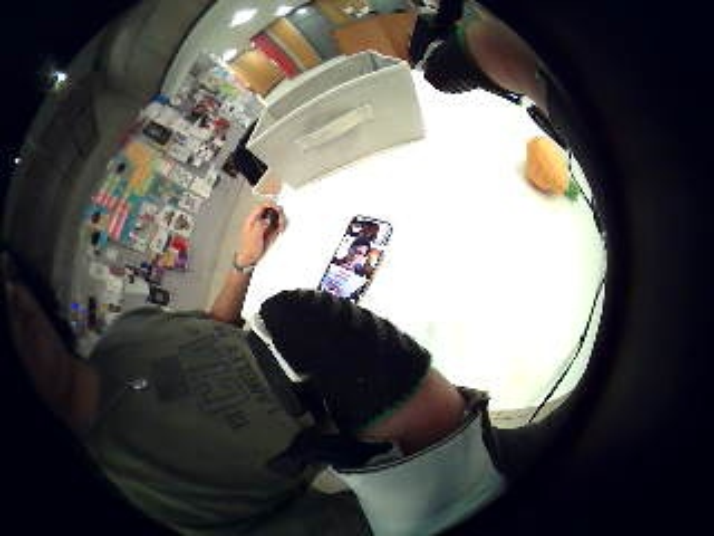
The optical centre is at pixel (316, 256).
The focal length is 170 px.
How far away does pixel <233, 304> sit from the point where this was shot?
381 millimetres
